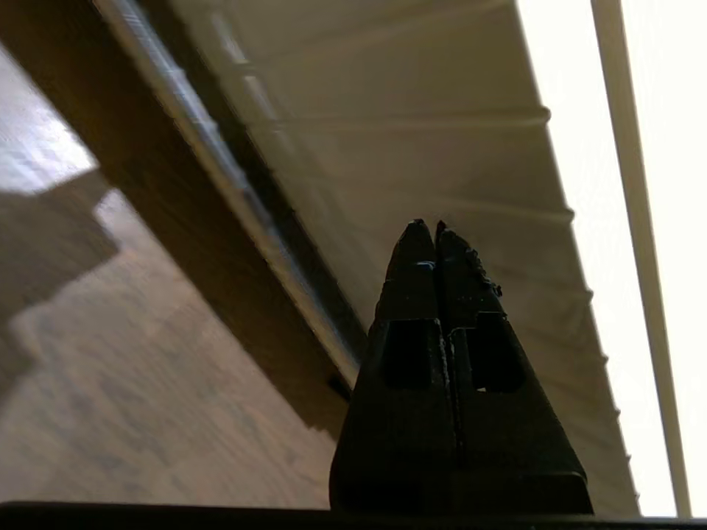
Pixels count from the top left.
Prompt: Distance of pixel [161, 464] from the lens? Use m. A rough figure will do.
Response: Somewhere near 0.50 meters.

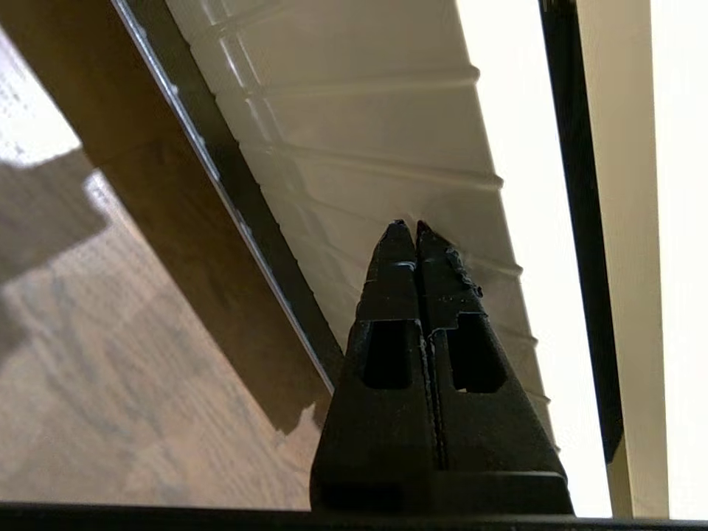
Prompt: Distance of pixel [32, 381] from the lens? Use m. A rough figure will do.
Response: Somewhere near 0.43 meters.

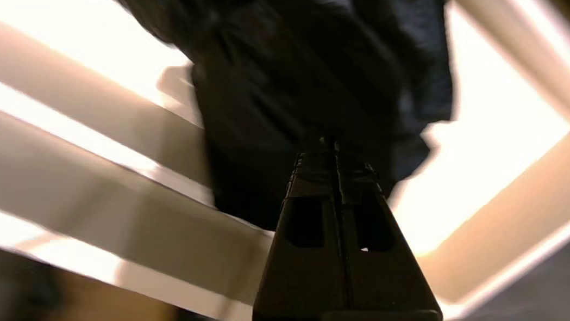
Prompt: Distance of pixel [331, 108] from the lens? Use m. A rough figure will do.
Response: Somewhere near 0.18 meters.

